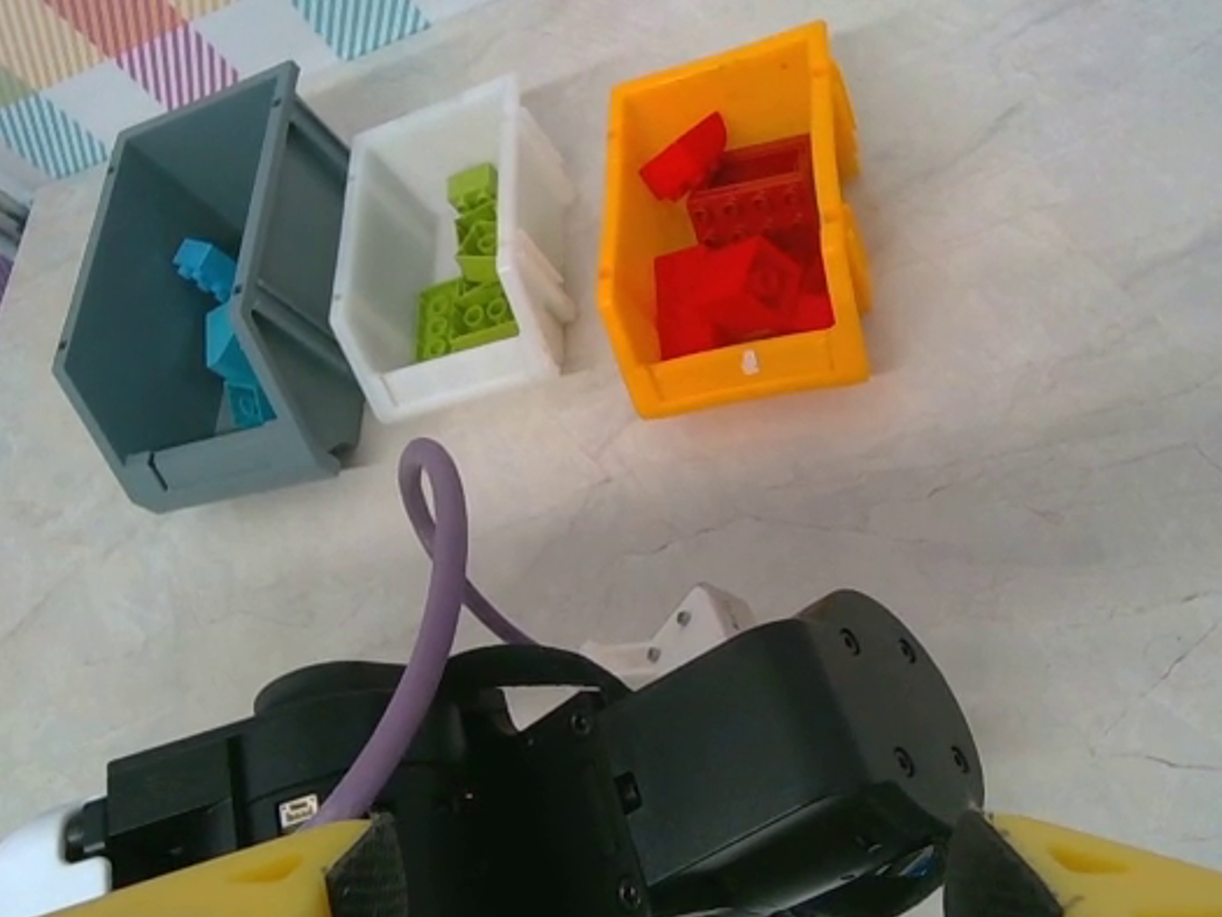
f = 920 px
Query: Which half, top or bottom, does the white container at (396, 250) occupy after the frame is given a three-quarter turn anticlockwise?
a: bottom b: top
Result: b
Query: If this picture were projected onto a screen, which side would the white container at (396, 250) be on for the audience in front: right or left?
a: left b: right
Result: a
Query: To drag the slate grey bin at (273, 215) away from the centre of the photo, which way should it be pulled, right or left?
a: right b: left
Result: b
